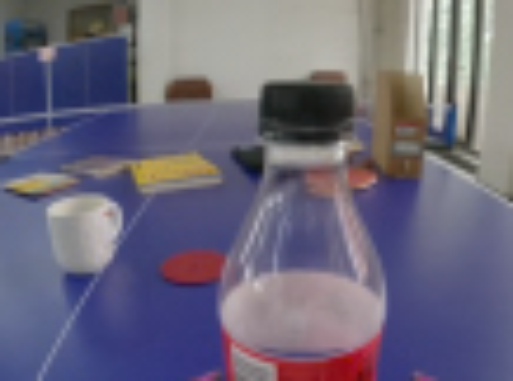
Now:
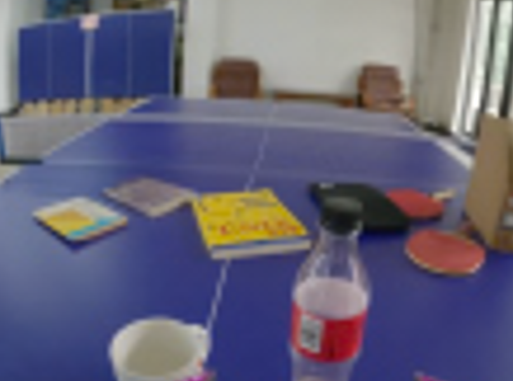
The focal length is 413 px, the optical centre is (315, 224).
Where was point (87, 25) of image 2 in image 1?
[44, 57]
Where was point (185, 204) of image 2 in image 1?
[126, 168]
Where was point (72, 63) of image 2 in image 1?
[34, 94]
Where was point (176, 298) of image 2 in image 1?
hidden
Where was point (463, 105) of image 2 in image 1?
hidden
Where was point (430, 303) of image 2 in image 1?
hidden
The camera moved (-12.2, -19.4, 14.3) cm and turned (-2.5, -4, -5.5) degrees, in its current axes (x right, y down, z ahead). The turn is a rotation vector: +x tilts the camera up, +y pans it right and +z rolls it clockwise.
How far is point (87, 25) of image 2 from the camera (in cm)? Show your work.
Match in image 1: (44, 57)
Lens distortion: too large to triangulate
Depth ≈ 515.1 cm
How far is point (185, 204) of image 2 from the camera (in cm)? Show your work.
Match in image 1: (126, 168)
Lens distortion: too large to triangulate
Depth ≈ 90.5 cm
